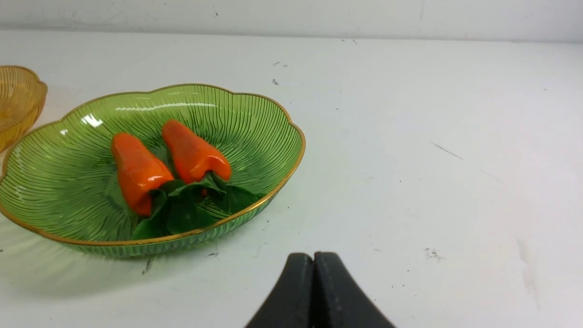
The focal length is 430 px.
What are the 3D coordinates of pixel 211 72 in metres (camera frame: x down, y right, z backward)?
(-0.123, -0.107, -0.580)

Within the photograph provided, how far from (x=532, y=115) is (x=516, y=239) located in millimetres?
221

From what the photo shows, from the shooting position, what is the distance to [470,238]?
0.332 metres

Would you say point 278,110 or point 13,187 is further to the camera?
point 278,110

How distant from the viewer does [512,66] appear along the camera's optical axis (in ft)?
2.003

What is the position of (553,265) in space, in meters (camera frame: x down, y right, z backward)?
(0.074, 0.190, -0.312)

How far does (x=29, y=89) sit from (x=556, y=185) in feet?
1.773

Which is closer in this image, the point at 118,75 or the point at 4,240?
the point at 4,240

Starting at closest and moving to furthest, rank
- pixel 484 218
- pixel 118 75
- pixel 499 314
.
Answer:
pixel 499 314, pixel 484 218, pixel 118 75

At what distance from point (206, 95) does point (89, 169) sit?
140mm

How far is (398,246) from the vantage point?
1.058 ft

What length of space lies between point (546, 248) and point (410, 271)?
0.111m

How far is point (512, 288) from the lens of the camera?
0.294 m

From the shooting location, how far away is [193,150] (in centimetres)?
35.6

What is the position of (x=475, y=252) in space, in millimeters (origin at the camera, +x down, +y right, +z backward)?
(66, 137, -320)

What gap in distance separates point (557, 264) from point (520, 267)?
0.029 meters

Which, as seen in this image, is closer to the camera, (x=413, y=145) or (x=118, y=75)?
(x=413, y=145)

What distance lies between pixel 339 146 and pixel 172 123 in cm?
16.6

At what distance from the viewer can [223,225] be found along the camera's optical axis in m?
0.285

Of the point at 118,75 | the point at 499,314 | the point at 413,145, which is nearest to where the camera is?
the point at 499,314

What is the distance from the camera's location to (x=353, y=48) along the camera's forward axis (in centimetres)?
65.9

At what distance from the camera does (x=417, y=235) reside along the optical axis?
0.332 m

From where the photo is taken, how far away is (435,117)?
0.485 metres
